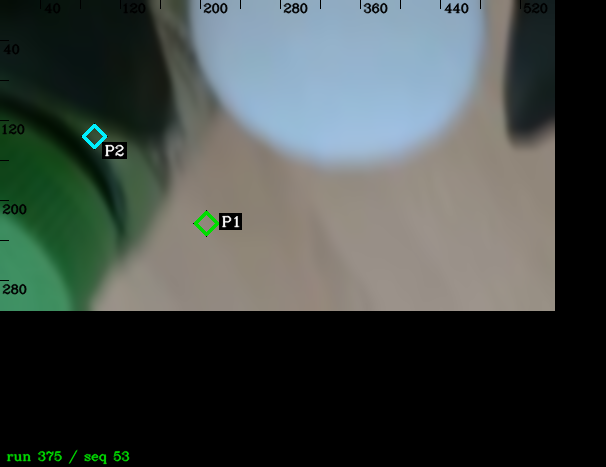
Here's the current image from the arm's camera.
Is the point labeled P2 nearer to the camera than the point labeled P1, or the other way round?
the point labeled P2
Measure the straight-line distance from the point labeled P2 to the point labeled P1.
10.1 centimetres
